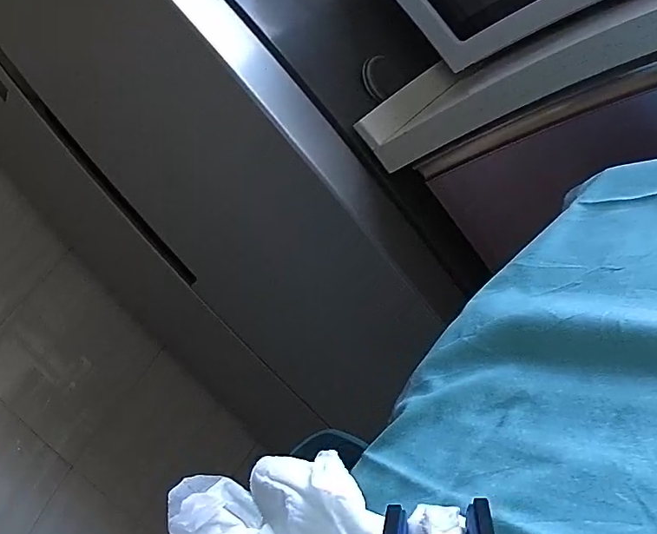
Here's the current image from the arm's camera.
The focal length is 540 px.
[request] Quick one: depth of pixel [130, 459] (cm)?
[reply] 130.8 cm
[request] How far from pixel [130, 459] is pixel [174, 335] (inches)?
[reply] 14.1 in
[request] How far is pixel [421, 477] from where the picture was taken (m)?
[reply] 0.238 m
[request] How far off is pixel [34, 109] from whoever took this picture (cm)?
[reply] 99.2 cm
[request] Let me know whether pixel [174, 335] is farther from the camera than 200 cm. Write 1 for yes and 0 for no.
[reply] 0
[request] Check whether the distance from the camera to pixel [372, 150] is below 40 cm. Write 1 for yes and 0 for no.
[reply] 0
